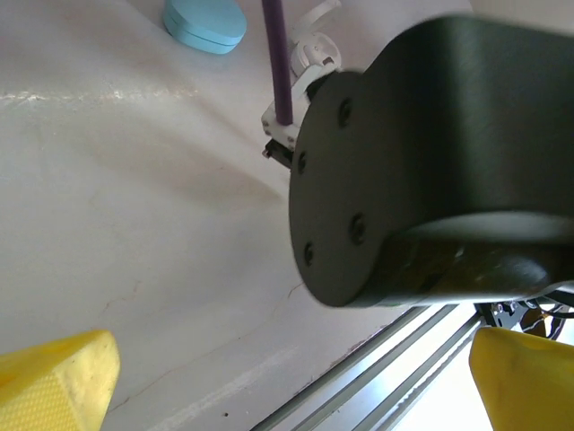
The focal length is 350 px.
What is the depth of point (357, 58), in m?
0.384
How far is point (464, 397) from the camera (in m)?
0.347
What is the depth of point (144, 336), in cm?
19.8
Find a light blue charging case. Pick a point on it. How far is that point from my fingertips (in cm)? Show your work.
Where the fingertips would meet: at (293, 346), depth ≈ 9.4 cm
Light blue charging case: at (212, 26), depth ≈ 24.7 cm
Forward = object depth - fingertip depth = 24.7 - 9.4 = 15.3 cm
Right of the fingertips ≈ -5.5 cm
Down from the fingertips ≈ -16.8 cm
Straight-line distance = √(forward² + right² + down²) = √(15.3² + (-5.5)² + (-16.8)²) = 23.4 cm
